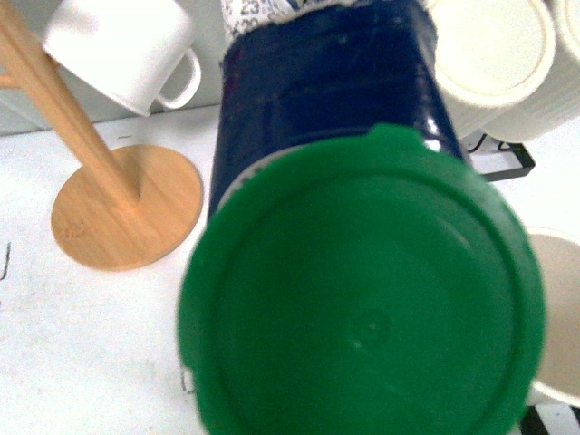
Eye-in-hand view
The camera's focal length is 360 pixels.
The small white mug seen at (x=122, y=46) has a depth from the camera of 19.8 cm.
A string stretched from the small white mug seen at (x=122, y=46) to the green cap seen at (x=362, y=300) would measure 20.4 cm.
Between the green cap seen at (x=362, y=300) and point (x=553, y=104), the object deeper in the scene is point (x=553, y=104).
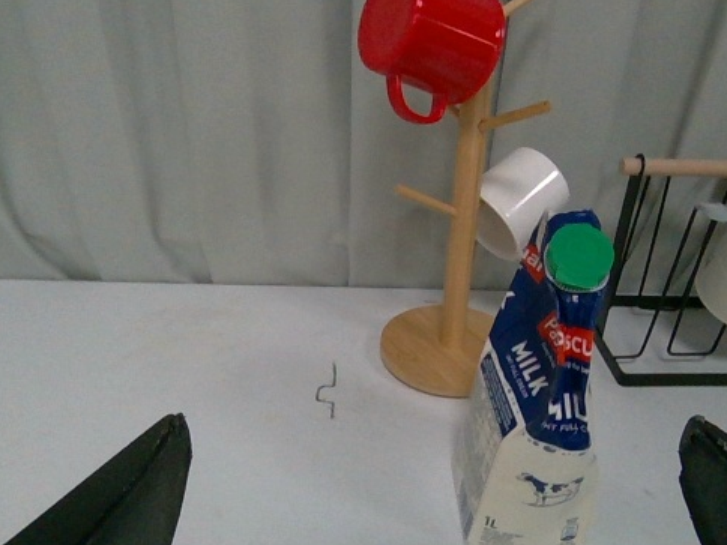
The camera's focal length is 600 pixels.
The milk seen at (x=536, y=389) has a depth from the camera of 32.1 cm.
A string stretched from the milk seen at (x=536, y=389) to point (x=425, y=11) would measure 22.4 cm.
Between point (x=205, y=475) and point (x=425, y=11), the object deeper in the scene is point (x=205, y=475).
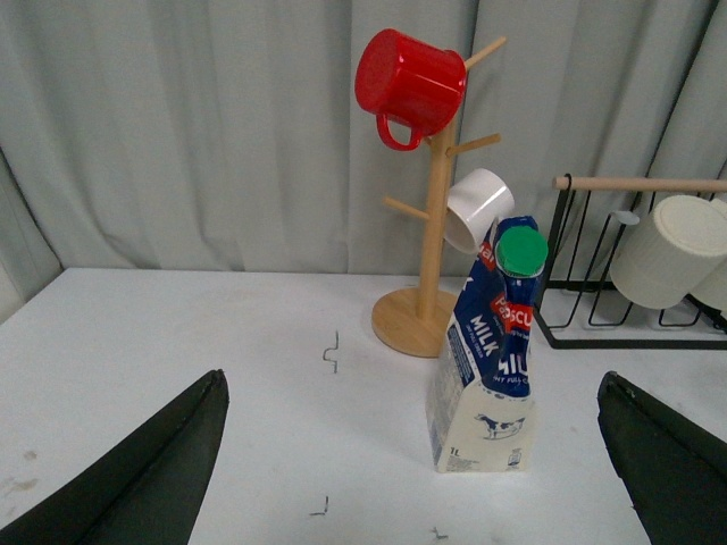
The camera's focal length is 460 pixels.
The milk seen at (x=486, y=362) has a depth from the camera of 31.9 cm.
A string stretched from the milk seen at (x=486, y=362) to point (x=532, y=300) would measure 6.0 cm.
